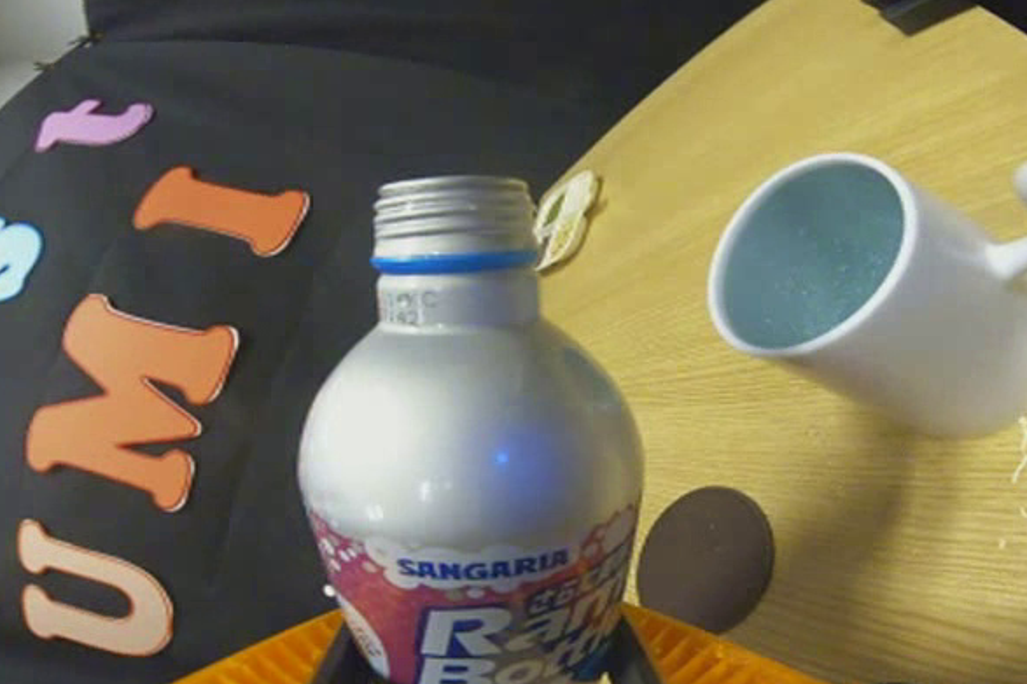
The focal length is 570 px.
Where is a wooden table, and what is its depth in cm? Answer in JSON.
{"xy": [908, 602], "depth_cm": 10.4}
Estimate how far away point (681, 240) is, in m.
0.266
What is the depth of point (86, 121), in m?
0.608
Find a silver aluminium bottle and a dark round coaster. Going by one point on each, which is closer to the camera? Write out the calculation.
Silver aluminium bottle: at (471, 462), depth ≈ 8.0 cm
Dark round coaster: at (707, 558), depth ≈ 18.5 cm
Comparison: 8.0 < 18.5
Answer: silver aluminium bottle
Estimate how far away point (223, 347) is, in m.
0.676
